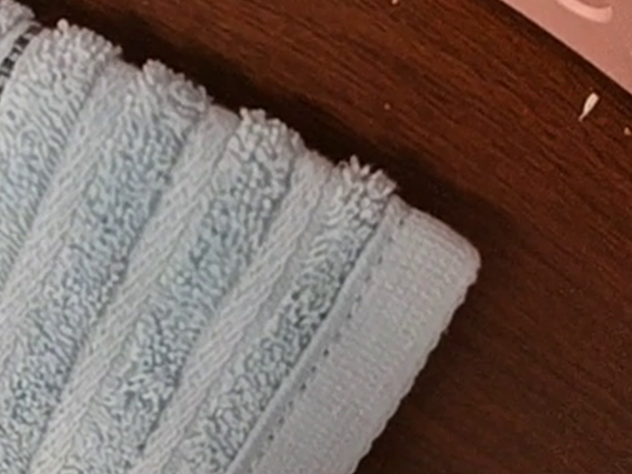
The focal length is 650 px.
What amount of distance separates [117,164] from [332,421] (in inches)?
1.95

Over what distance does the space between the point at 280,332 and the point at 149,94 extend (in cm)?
3.8

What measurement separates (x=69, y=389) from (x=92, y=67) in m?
0.047

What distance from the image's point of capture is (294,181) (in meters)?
0.089

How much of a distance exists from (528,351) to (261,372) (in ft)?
0.151

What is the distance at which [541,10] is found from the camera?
0.087 m

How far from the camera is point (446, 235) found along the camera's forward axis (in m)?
0.093

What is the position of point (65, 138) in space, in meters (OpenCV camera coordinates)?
(-0.034, -0.014, 0.084)

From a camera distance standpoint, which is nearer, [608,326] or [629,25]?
[629,25]

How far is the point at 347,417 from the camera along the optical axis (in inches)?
3.78

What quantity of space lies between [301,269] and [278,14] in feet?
0.126

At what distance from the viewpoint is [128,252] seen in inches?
3.47

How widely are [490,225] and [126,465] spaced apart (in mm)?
69

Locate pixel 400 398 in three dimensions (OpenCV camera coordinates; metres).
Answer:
(0.013, 0.025, 0.097)

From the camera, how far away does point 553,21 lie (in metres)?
0.088

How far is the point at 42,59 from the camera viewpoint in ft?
0.268

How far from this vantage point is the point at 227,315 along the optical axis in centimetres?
9.0

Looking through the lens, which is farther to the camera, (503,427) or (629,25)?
(503,427)

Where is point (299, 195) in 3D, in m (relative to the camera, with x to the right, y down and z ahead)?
(-0.002, -0.006, 0.089)

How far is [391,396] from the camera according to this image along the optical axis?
9.6 cm

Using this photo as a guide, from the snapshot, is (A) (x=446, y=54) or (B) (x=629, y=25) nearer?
(B) (x=629, y=25)
